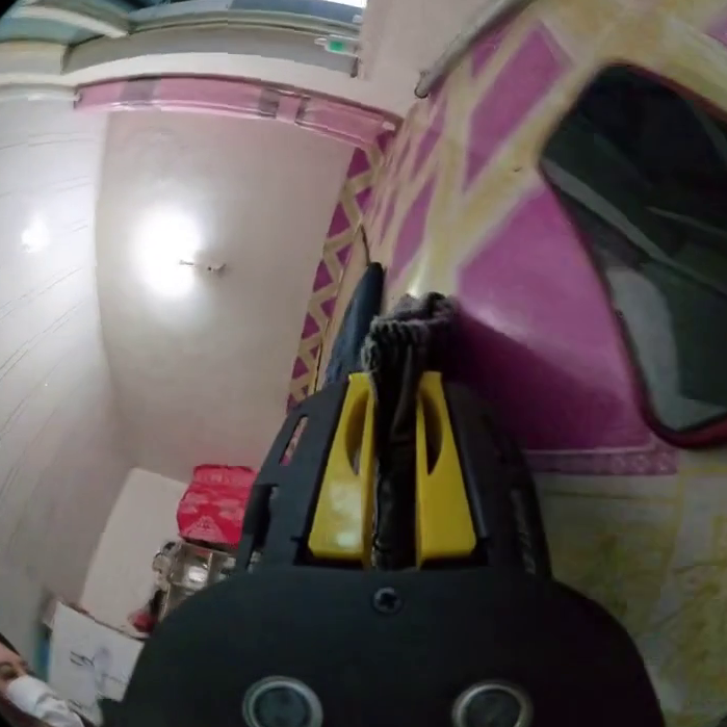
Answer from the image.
<question>Estimate the distance that separates the plain pale wall at column 197, row 283 and pixel column 152, row 513.</question>
<answer>about 2.90 metres</answer>
<question>Give an estimate of the distance between pixel column 333, row 214 and pixel column 255, row 429.</question>
<answer>about 2.22 metres</answer>
<question>The plain pale wall at column 197, row 283 is how far from the camera?</question>
<answer>about 2.13 metres</answer>
<question>Determine whether pixel column 152, row 513 is positioned at a distance of less than 5 metres from the camera.</question>
<answer>yes</answer>
